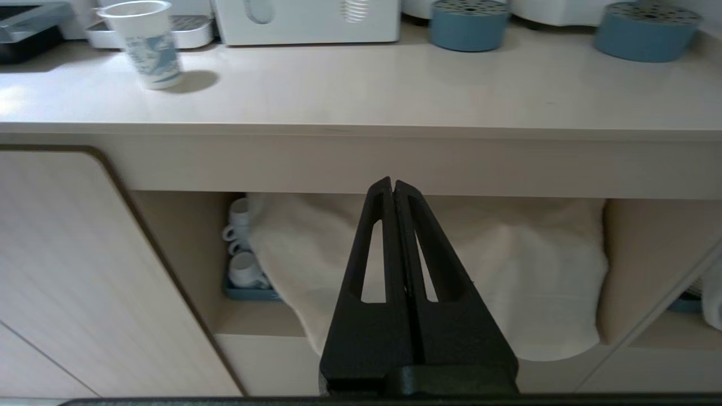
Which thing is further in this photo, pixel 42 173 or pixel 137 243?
pixel 137 243

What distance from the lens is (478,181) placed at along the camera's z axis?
444mm

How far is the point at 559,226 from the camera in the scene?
68.5cm

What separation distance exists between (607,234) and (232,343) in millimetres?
793

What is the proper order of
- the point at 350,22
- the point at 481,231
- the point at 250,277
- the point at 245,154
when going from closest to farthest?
1. the point at 245,154
2. the point at 350,22
3. the point at 481,231
4. the point at 250,277

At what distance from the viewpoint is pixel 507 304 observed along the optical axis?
0.693m

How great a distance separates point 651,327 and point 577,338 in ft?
0.560

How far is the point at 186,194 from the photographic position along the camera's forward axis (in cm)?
63.9

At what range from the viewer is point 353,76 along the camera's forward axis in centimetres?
49.2

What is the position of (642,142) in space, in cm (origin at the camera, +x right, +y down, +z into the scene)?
(30.5, -6.8, 39.7)

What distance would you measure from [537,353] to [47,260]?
87.9cm

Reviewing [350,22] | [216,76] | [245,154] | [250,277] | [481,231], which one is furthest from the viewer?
[250,277]

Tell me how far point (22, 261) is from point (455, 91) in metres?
0.708

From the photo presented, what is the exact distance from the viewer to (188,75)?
0.503m

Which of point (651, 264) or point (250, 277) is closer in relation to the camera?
point (651, 264)

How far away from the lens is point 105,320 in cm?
69.7

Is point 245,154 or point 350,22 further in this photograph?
point 350,22

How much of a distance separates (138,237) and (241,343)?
0.351 m

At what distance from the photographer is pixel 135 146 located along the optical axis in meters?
0.436

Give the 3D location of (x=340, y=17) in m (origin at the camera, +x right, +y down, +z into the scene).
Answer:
(-0.032, -0.284, 0.555)

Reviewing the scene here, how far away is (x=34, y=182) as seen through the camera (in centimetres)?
46.6

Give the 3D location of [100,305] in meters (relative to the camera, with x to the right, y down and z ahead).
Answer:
(-0.474, 0.182, 0.663)

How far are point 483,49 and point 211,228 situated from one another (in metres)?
0.591
